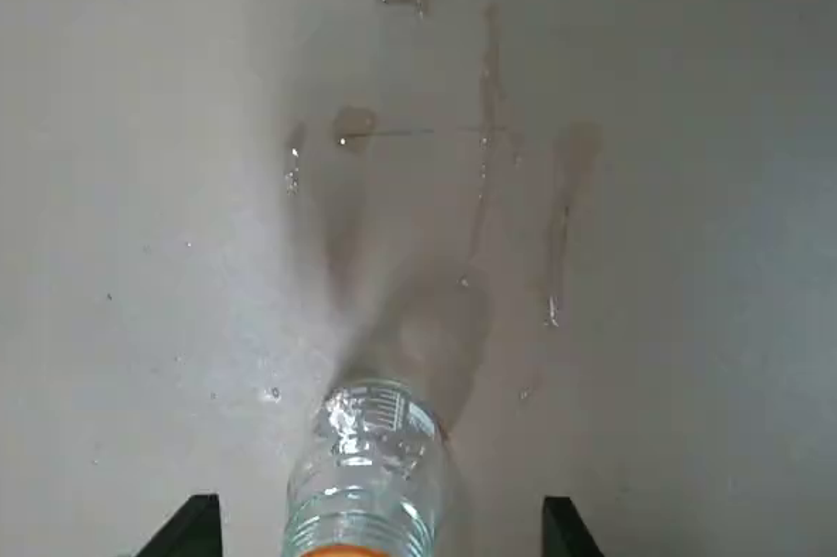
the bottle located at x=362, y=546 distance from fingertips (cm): 1.3
